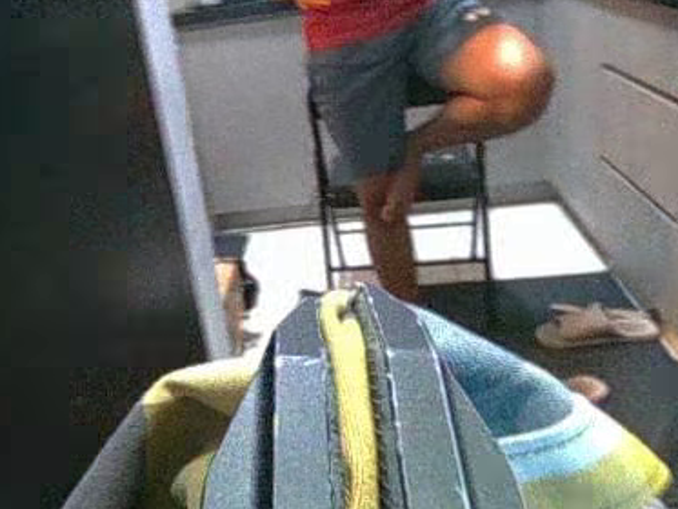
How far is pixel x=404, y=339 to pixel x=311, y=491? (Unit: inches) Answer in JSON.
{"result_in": 1.0}
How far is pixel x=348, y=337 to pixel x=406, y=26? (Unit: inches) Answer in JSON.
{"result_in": 56.3}
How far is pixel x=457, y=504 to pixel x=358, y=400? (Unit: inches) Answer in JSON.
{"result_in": 0.7}
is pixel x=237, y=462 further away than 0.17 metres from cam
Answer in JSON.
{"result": false}
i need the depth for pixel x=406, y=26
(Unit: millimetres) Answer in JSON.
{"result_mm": 1448}
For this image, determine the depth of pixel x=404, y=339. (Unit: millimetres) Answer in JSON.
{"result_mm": 93}
